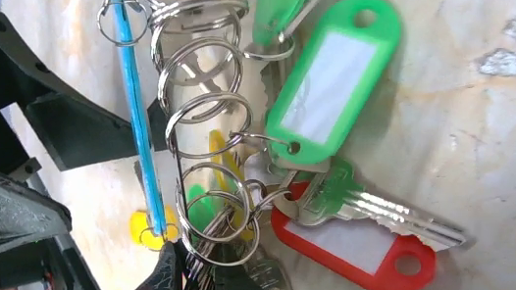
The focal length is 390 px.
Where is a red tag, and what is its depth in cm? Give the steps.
Location: (359, 249)
Edge pixels: (272, 218), (432, 279)
Size in the image = sqrt((432 - 272)^2 + (279 - 218)^2) = 171 px
Actual size: about 5.3 cm
Depth = focal length * actual size / size in the image = 390 * 5.3 / 171 = 12.1 cm
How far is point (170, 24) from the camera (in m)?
0.132
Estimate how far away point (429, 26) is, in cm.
9.4
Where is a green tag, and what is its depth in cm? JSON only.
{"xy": [339, 67], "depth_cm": 10.2}
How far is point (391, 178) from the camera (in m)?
0.108
